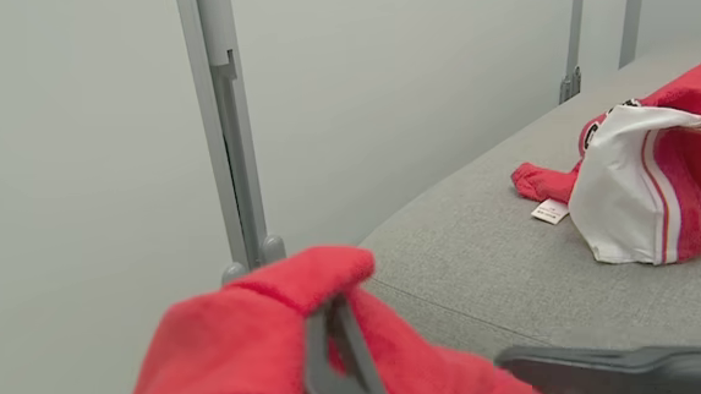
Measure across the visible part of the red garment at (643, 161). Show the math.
True size ~ 12.7 cm
Endpoints: (616, 107), (691, 257)
Size in the image = sqrt((691 - 616)**2 + (257 - 107)**2) = 168 px
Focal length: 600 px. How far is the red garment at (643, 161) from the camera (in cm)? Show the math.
Distance = focal length * true size / size in the image = 600 * 12.7 / 168 = 45.4 cm
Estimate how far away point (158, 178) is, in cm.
67.3
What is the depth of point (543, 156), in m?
0.662
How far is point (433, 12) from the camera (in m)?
1.003
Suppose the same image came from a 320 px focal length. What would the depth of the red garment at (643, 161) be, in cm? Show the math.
Distance = focal length * true size / size in the image = 320 * 12.7 / 168 = 24.2 cm
